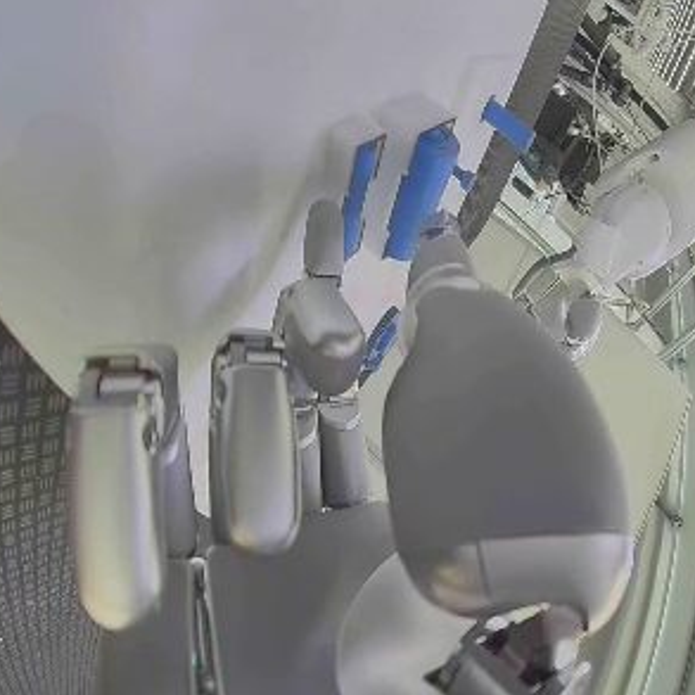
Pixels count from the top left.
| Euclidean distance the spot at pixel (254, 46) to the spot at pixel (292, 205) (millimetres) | 57 |
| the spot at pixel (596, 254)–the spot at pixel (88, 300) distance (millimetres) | 445 |
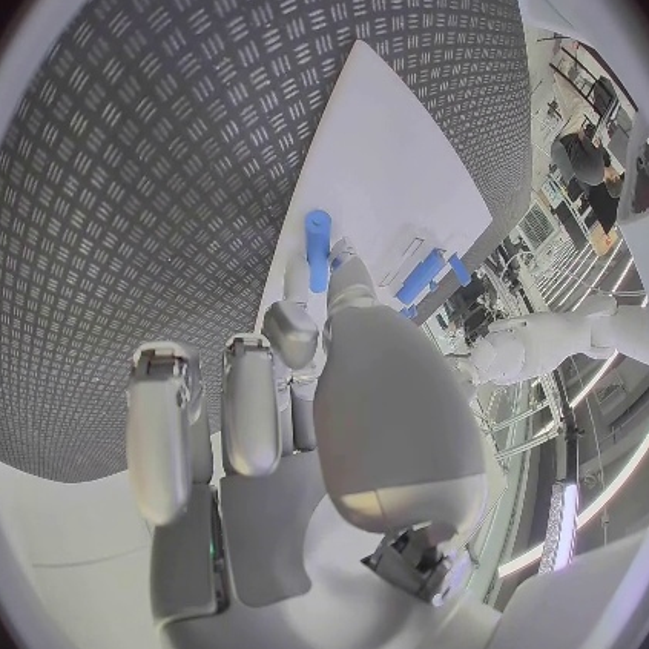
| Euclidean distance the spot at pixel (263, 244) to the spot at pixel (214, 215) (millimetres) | 34 |
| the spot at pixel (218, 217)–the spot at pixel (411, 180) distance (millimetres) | 127 |
